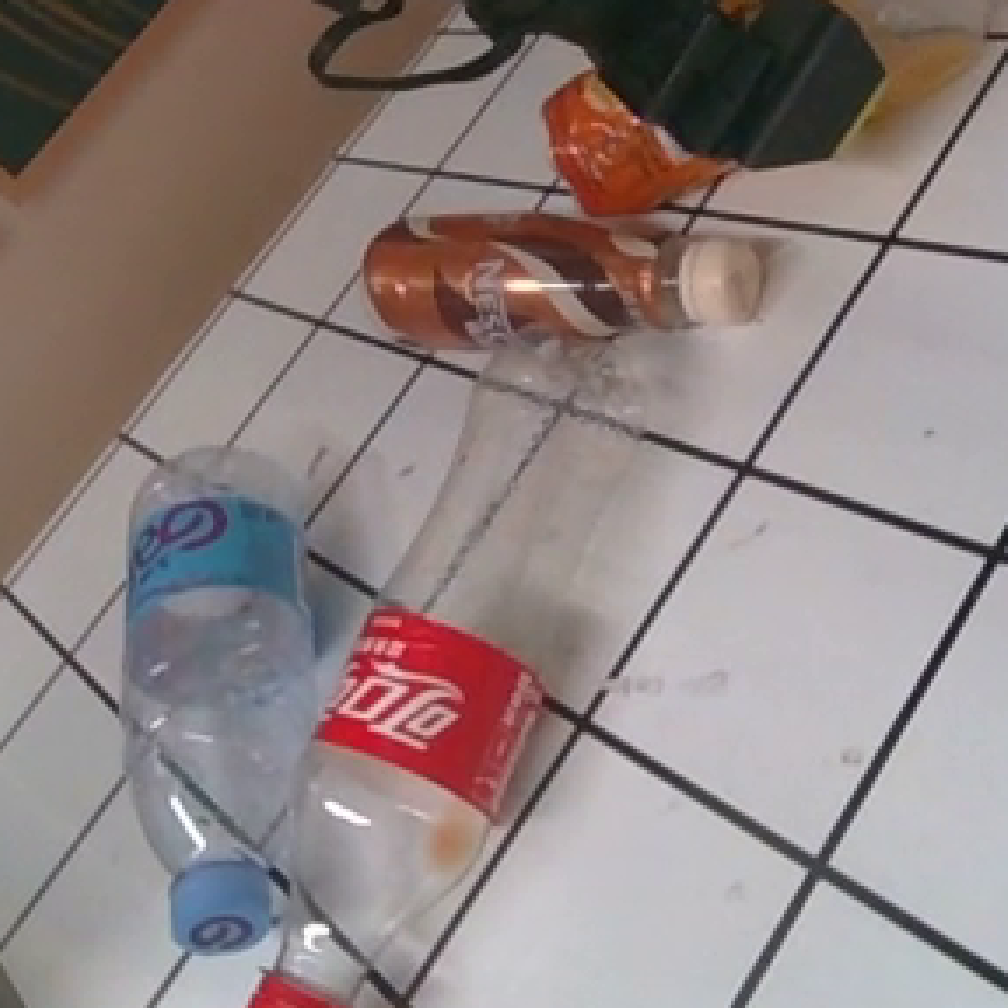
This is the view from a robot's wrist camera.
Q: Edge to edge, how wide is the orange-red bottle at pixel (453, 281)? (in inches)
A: 1.8
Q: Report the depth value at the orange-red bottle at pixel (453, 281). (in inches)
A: 21.4
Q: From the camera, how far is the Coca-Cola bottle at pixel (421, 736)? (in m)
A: 0.407
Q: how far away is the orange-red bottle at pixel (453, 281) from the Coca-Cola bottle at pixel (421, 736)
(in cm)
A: 19.5
